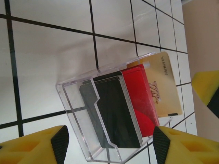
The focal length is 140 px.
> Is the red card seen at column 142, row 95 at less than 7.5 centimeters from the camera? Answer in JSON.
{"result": false}
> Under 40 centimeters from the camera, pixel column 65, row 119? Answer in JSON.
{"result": true}
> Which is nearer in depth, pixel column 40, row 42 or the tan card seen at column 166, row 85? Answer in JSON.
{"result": "pixel column 40, row 42"}
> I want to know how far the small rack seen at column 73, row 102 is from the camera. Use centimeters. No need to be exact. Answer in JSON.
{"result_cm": 16}
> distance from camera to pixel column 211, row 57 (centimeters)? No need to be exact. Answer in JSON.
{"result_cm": 46}
